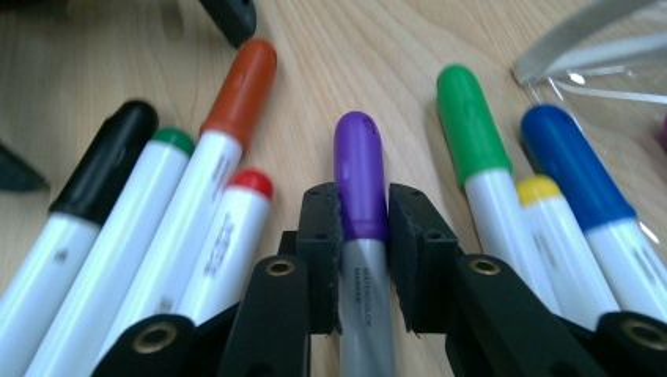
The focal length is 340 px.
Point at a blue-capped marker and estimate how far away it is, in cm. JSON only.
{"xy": [559, 146], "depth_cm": 11.2}
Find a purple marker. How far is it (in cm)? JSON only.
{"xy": [367, 341], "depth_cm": 8.0}
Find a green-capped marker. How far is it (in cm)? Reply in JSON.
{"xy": [469, 126], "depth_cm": 11.3}
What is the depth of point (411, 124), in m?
0.132
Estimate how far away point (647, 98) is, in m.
0.137
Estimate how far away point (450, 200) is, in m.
0.118
